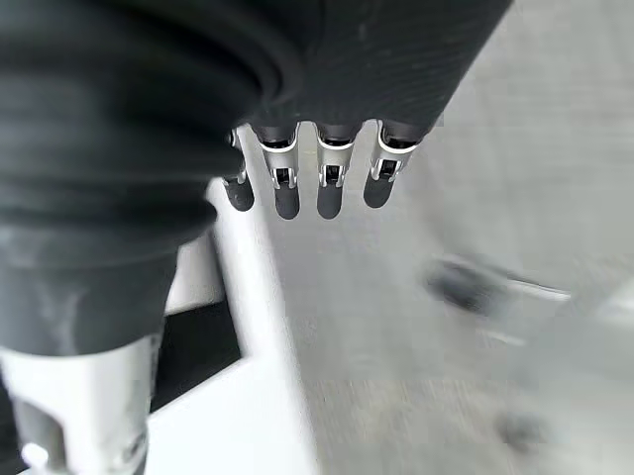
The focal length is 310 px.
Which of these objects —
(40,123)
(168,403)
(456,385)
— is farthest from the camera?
(456,385)

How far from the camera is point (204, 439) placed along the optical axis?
1.630 ft

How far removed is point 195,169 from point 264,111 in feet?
0.107

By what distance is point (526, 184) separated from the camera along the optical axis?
51.6 centimetres

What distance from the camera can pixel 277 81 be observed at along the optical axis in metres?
0.062

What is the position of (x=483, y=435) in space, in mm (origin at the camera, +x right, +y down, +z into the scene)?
(346, 344, 595)

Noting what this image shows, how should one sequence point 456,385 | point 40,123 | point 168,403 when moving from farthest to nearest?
point 456,385
point 168,403
point 40,123

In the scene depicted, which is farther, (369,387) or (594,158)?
(369,387)

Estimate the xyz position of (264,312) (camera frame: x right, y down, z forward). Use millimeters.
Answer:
(-88, 135, 734)

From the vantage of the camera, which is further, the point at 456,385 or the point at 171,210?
the point at 456,385

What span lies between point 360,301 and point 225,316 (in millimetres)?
277

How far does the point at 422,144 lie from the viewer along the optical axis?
1.868ft

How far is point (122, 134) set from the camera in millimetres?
42

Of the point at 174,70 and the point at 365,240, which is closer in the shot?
the point at 174,70

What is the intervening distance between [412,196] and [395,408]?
43.5 centimetres

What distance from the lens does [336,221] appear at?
65.1 centimetres

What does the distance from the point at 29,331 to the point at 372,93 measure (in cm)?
8.2

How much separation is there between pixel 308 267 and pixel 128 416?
628 millimetres

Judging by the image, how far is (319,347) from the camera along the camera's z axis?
701mm

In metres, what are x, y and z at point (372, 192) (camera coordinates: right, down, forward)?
(0.041, -0.036, 0.178)

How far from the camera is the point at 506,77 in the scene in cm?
50.8

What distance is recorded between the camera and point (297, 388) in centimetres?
73.5

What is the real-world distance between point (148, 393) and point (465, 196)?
59.8 centimetres
